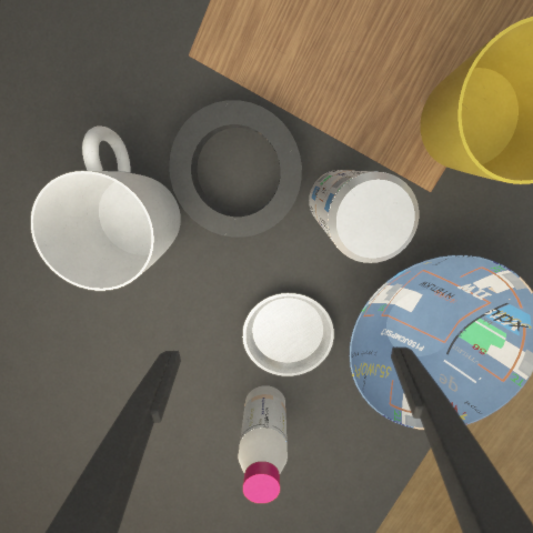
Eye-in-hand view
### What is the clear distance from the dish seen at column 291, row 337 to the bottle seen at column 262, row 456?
25 millimeters

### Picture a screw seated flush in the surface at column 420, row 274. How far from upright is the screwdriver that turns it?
47 degrees

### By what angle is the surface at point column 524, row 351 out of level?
54 degrees

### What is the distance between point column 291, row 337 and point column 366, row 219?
195 millimeters

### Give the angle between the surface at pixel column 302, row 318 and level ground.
0 degrees

